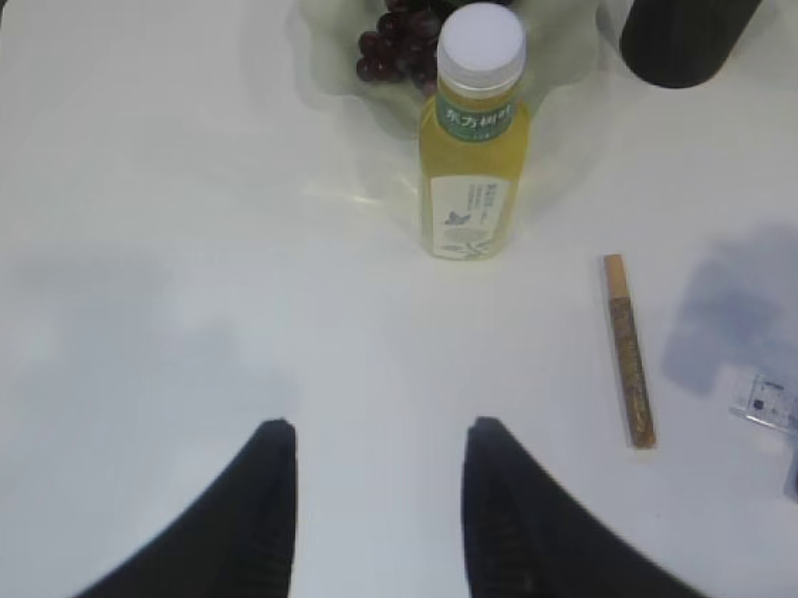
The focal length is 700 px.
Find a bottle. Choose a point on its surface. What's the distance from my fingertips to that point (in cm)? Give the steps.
Where the fingertips would meet: at (378, 467), depth ~ 12.0 cm
Bottle: at (473, 132), depth ~ 35.9 cm
Forward = object depth - fingertip depth = 35.9 - 12.0 = 23.9 cm
Right of the fingertips ~ 5.3 cm
Down from the fingertips ~ -10.9 cm
Total distance = sqrt(forward**2 + right**2 + down**2) = sqrt(23.9**2 + 5.3**2 + (-10.9)**2) = 26.8 cm
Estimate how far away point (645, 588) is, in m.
0.071
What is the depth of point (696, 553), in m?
0.420
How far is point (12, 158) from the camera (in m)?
0.562
